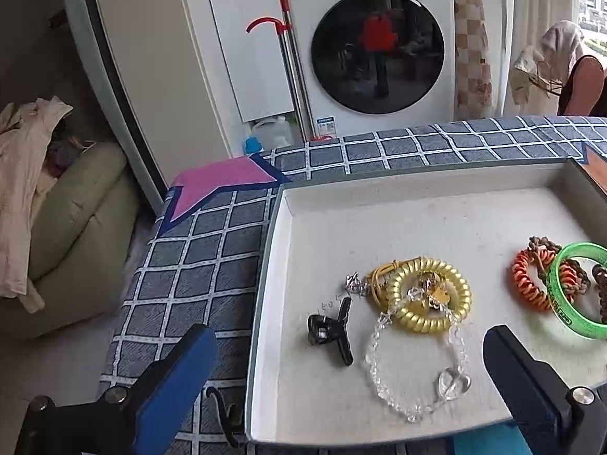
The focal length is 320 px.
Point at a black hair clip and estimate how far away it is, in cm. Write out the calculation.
Location: (333, 334)
Edge pixels: (308, 332), (347, 330)
Span in the image = sqrt((347 - 308)^2 + (332 - 330)^2) = 39 px
Real span ≈ 2.3 cm
Depth = focal length * real span / span in the image = 320 * 2.3 / 39 = 18.9 cm
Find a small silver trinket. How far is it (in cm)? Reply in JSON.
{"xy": [354, 284], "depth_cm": 22.6}
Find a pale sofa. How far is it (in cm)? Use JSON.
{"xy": [81, 212], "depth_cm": 59.4}
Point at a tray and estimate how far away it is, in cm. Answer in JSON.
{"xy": [263, 295], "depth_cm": 19.9}
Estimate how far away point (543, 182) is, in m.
0.279
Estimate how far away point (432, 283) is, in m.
0.209
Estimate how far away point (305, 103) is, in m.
1.127
